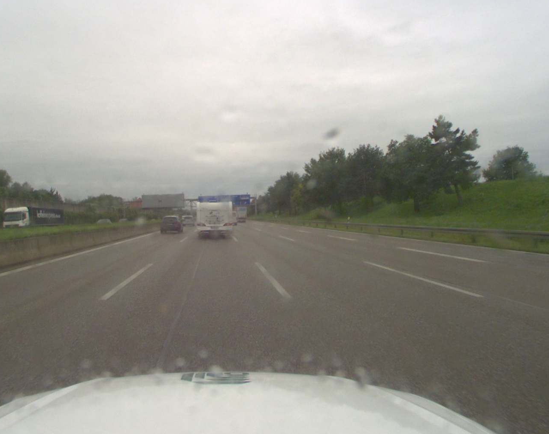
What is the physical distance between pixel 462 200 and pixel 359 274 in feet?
133

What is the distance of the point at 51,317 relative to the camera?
19.7 feet

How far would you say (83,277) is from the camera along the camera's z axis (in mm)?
10057

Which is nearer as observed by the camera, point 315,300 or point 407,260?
point 315,300

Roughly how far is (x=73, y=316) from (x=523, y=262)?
535 inches

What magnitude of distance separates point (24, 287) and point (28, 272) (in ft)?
8.74

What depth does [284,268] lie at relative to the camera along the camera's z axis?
12.4 metres

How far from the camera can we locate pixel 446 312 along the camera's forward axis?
22.8 feet

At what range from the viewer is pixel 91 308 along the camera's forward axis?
6.59 meters

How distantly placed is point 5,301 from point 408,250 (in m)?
16.0

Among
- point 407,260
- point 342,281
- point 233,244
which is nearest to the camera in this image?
point 342,281

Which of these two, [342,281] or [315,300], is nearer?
[315,300]

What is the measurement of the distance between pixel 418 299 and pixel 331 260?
6.81 meters

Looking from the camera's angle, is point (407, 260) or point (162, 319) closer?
point (162, 319)

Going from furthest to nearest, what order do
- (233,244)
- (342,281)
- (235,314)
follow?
(233,244) → (342,281) → (235,314)

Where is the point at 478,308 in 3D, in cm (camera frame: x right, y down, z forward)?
(317, 145, 732)

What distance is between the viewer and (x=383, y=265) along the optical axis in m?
13.3

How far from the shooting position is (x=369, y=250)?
1913cm

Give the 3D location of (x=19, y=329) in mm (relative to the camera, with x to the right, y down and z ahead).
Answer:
(-3530, 1542, 5256)

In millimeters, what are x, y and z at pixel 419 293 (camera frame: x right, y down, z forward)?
(2685, 1463, 8612)

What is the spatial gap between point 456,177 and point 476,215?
6392 mm

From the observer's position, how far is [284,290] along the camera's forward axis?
8.66 meters

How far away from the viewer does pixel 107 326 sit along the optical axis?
554cm
